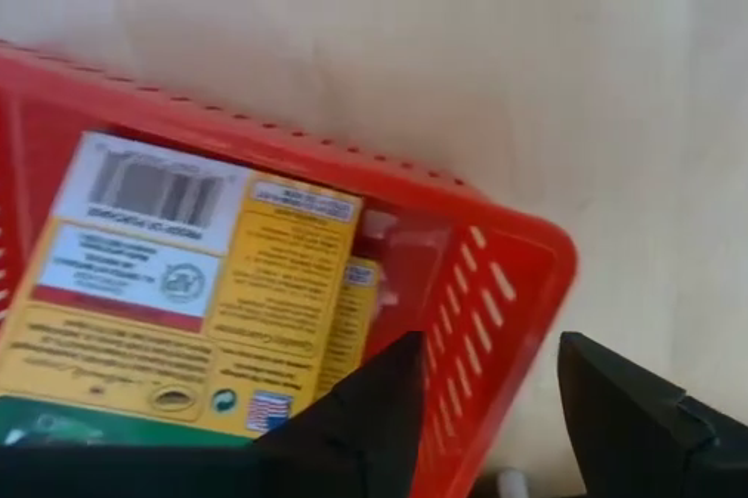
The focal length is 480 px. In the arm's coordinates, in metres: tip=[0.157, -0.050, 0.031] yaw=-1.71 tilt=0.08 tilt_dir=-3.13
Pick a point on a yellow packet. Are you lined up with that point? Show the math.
Yellow packet: at (157, 349)
Going straight down, the gripper lands at: (477, 274)
Error right in the image ≈ -0.077 m
Error up in the image ≈ 0.001 m
Image right, in the arm's axes = (cos(yaw), sin(yaw)) = (cos(-1.71), sin(-1.71)) = (-0.139, -0.990)
Image up, in the arm's axes = (-sin(yaw), cos(yaw)) = (0.990, -0.139)
Move = error right · image right + error up · image up = -0.077 · (-0.139, -0.990) + 0.001 · (0.990, -0.139) = (0.012, 0.076) m
Target = tip + move = (0.157, -0.050) + (0.012, 0.076) = (0.169, 0.026) m
Length of the move = √(0.012² + 0.076²) = 0.077 m
Lined up (within 0.02 m)? 0.077 ≥ 0.02, so no
